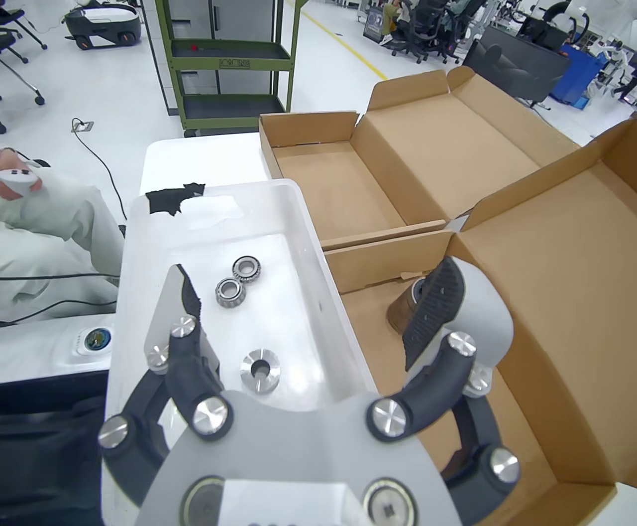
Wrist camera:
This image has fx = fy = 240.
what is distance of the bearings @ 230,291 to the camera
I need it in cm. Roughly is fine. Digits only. 31
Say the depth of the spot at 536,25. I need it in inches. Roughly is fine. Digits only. 74
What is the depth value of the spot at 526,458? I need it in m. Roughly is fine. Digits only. 0.23
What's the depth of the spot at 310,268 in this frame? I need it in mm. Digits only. 279
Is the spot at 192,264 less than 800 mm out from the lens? yep
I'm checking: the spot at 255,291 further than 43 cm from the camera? nope
